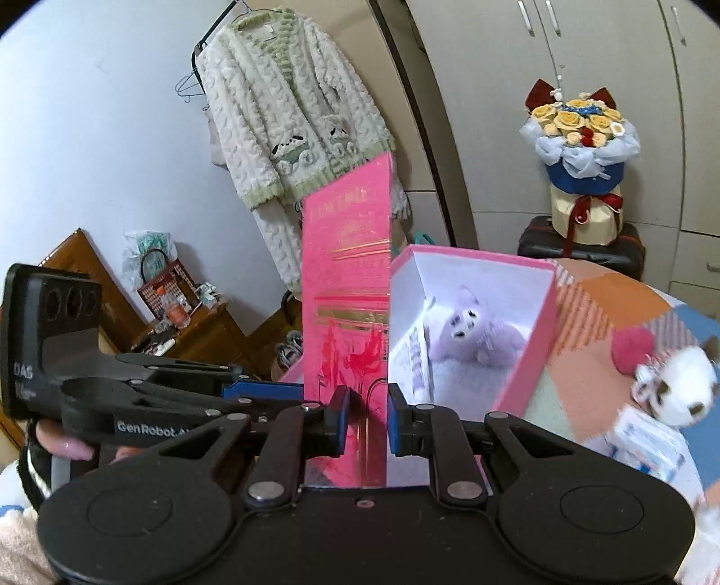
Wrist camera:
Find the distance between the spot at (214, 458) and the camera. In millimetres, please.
approx. 63 millimetres

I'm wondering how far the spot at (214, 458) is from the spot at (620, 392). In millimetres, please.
approx. 395 millimetres

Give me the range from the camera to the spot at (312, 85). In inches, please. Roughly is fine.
approx. 34 inches

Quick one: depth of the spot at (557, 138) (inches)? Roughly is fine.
approx. 20 inches

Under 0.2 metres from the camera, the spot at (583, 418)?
no

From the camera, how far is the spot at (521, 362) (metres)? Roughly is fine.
approx. 0.26 metres

